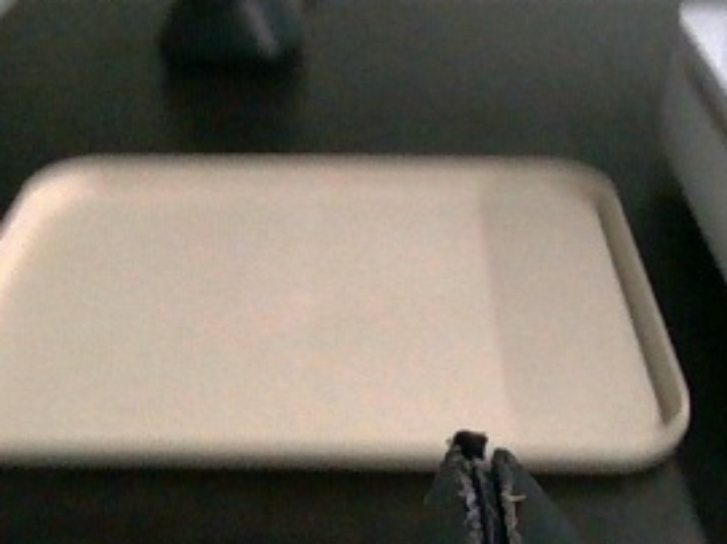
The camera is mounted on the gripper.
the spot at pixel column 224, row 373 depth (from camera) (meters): 0.451
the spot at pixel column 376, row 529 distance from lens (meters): 0.379
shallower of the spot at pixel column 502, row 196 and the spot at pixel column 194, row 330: spot at pixel column 194, row 330
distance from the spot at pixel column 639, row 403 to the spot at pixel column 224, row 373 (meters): 0.169
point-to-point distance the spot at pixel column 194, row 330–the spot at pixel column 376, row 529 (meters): 0.139
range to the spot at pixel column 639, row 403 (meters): 0.424
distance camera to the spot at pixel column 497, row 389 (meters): 0.435
